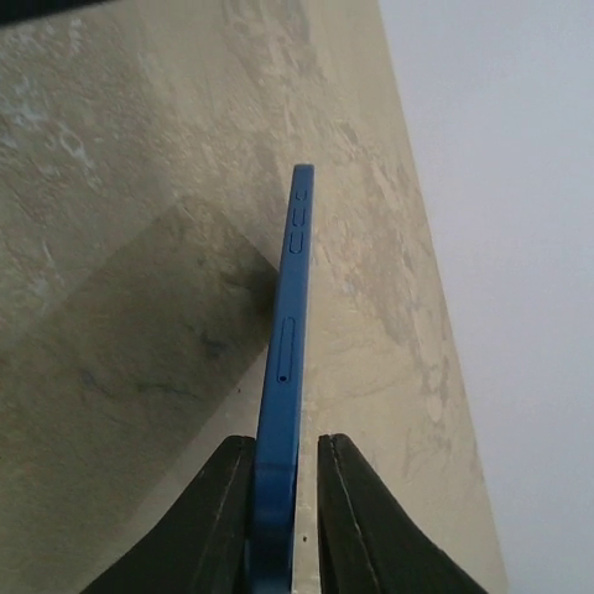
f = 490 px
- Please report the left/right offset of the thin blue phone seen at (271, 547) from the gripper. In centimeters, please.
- left by 0.2cm
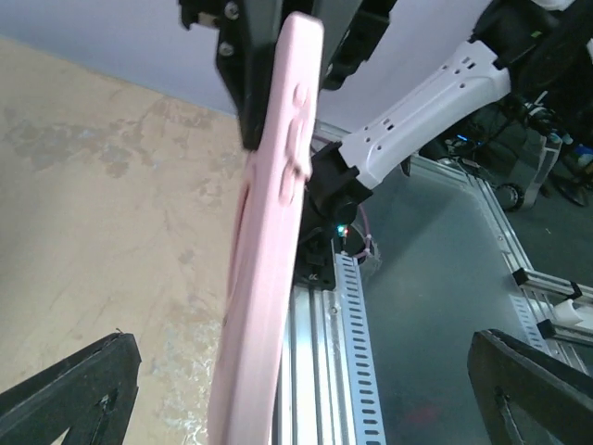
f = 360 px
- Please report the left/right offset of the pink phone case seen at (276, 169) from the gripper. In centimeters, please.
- left by 0.7cm
